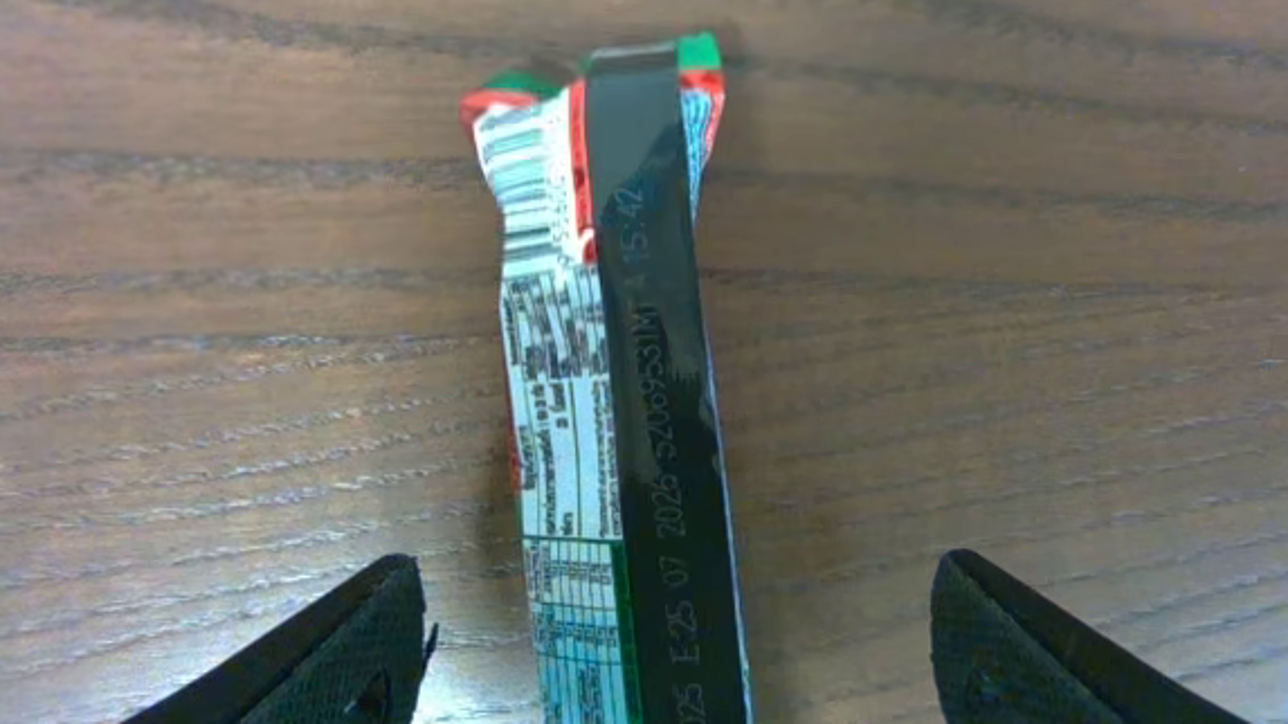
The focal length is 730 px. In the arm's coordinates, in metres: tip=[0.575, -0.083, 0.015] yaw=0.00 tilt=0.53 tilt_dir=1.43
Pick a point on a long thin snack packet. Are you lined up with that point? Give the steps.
Long thin snack packet: pixel (608, 394)
Where the gripper would land: (666, 613)
Gap right in the image ≈ -0.008 m
Gap up in the image ≈ 0.028 m
Image right, in the arm's axes = (cos(yaw), sin(yaw)) = (cos(0.00), sin(0.00)) = (1.000, 0.000)
Image up, in the arm's axes = (-sin(yaw), cos(yaw)) = (0.000, 1.000)
Move = gap right · image right + gap up · image up = -0.008 · (1.000, 0.000) + 0.028 · (0.000, 1.000) = (-0.008, 0.028) m
New position = tip + move = (0.575, -0.083) + (-0.008, 0.028) = (0.567, -0.055) m
Length of the move = √((-0.008)² + 0.028²) = 0.029 m
Lined up (within 0.02 m)? 0.029 ≥ 0.02, so no
